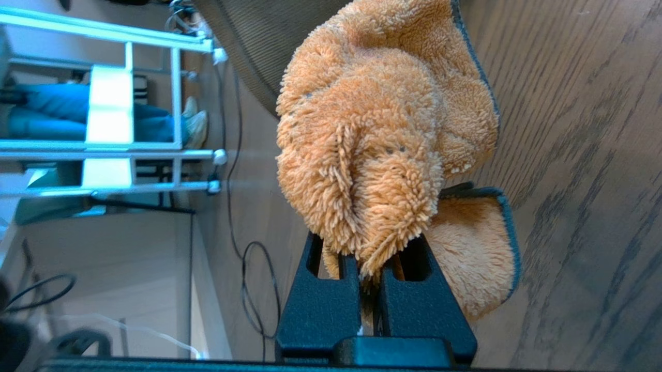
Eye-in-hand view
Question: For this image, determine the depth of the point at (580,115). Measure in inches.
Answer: 8.9

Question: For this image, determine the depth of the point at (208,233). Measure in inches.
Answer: 59.7

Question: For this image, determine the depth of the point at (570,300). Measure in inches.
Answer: 9.4

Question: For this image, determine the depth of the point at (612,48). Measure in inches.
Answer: 8.1

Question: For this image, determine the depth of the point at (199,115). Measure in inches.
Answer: 57.7

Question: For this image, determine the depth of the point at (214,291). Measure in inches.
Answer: 56.3

